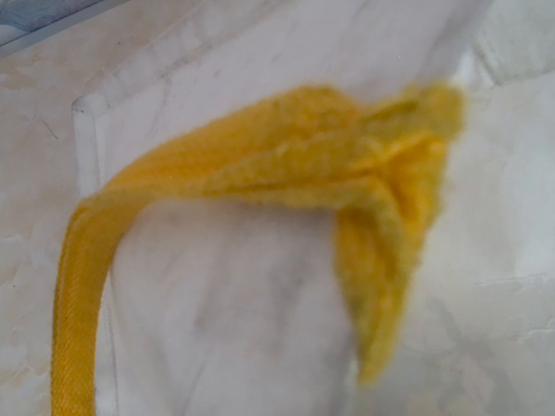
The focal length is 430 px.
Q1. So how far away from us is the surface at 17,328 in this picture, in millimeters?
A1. It's 293 mm away.

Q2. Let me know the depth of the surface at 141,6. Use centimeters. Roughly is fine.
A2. 37 cm, roughly.

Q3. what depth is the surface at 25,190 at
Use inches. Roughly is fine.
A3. Roughly 13 in.

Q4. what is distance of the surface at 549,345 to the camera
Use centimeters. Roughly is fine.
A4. I'd say 24 cm.

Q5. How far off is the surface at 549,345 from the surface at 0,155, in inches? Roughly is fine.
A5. Roughly 15 in.

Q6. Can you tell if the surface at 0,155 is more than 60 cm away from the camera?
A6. no

